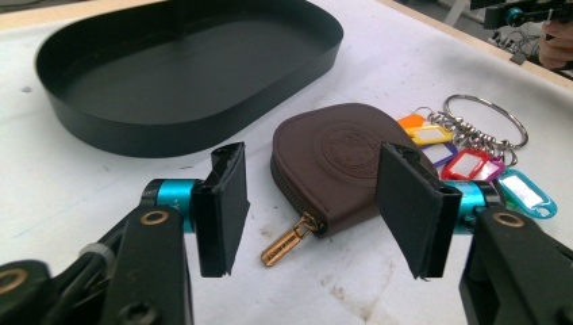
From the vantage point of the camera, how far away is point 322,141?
0.654ft

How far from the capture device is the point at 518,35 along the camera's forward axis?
2489 mm

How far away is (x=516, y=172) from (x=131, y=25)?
361mm

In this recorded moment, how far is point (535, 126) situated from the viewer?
1.077ft

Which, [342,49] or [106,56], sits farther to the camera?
[342,49]

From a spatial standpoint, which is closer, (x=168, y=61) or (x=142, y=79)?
(x=142, y=79)

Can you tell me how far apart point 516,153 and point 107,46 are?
397 millimetres

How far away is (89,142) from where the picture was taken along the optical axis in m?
0.189

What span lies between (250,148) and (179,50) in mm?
142

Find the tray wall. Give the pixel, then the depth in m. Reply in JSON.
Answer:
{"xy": [168, 136], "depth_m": 0.185}

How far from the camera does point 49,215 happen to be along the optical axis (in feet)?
0.517

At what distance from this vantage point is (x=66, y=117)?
0.595 ft

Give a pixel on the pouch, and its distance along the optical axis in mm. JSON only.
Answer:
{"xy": [338, 163], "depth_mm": 189}

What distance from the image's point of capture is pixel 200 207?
0.077m

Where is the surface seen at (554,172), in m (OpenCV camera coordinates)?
(0.255, 0.010, 0.276)

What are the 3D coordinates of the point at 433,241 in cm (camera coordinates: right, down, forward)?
(3.8, 2.1, 7.6)

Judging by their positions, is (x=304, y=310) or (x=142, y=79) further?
(x=142, y=79)

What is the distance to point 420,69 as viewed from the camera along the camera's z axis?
36.5cm

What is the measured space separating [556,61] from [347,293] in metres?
0.414
